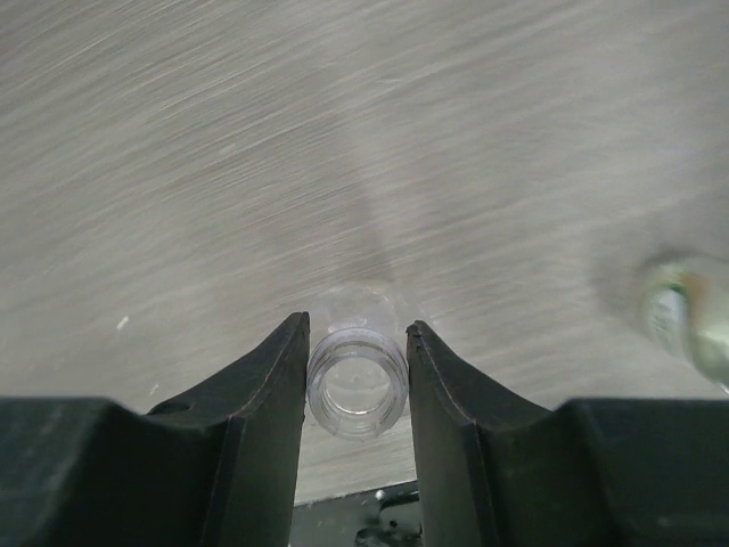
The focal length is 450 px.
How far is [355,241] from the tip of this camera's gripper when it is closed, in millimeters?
184

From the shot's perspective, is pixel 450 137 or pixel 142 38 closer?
pixel 450 137

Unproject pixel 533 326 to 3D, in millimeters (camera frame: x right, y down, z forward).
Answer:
(118, 38, 314)

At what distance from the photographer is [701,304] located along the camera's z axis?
8.67 inches

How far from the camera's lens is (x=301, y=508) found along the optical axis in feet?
1.215

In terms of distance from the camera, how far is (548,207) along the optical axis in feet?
0.988

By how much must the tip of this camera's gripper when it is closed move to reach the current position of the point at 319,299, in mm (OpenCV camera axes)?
(-33, 2, 190)

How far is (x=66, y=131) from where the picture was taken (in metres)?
0.359

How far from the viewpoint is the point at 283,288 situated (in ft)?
1.130

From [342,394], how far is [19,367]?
410mm

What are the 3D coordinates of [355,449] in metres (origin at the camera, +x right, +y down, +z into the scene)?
(-0.008, 0.140, 0.353)

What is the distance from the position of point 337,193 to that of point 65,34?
0.252m

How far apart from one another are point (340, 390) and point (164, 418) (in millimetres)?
78

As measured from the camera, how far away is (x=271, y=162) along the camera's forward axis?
1.087 feet

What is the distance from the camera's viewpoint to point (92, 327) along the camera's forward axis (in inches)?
15.03

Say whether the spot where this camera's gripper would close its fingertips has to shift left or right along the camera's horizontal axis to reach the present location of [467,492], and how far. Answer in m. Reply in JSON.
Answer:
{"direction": "right", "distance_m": 0.016}

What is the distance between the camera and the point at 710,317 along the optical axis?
0.211 m

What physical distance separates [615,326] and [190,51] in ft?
1.196

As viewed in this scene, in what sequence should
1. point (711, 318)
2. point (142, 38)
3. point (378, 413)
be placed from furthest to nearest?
point (142, 38), point (711, 318), point (378, 413)

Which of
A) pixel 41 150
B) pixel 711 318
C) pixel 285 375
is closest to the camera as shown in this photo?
pixel 285 375

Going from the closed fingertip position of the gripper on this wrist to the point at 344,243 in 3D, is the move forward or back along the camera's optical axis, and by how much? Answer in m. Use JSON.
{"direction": "forward", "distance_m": 0.181}

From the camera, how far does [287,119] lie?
1.064ft

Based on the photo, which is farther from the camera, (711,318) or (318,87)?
(318,87)

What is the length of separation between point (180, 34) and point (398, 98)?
0.172 m

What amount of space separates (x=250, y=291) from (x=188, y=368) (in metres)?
0.089

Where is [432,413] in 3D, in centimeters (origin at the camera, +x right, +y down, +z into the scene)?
(1.3, 2.8, 8.8)

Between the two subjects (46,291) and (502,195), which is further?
(46,291)
